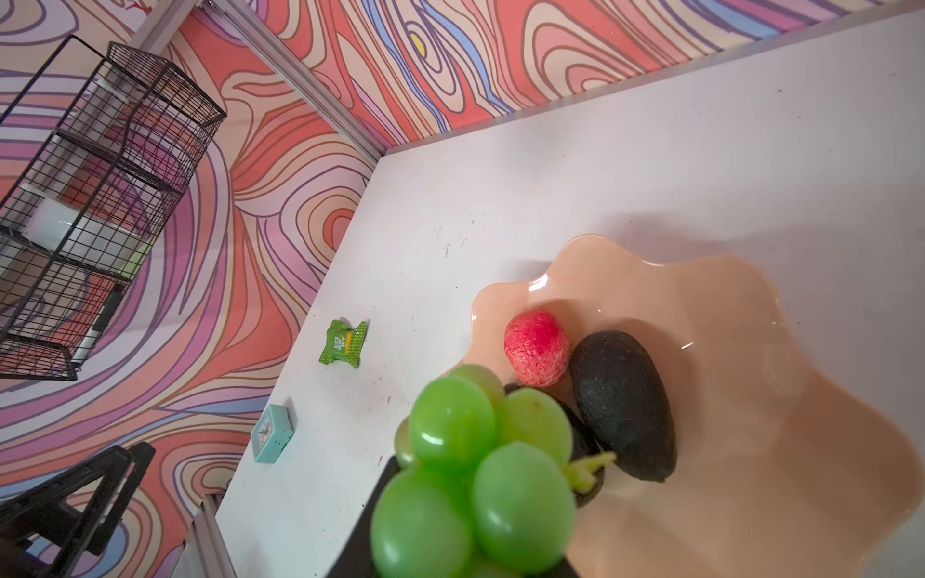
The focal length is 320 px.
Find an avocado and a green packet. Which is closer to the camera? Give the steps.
Avocado: at (621, 396), depth ~ 21.6 cm
Green packet: at (345, 340), depth ~ 49.6 cm
Comparison: 21.6 < 49.6
Answer: avocado
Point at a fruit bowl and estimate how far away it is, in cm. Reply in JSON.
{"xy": [795, 482], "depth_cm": 16.7}
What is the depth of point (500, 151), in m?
0.482
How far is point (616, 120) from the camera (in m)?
0.377
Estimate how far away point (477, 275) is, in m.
0.410
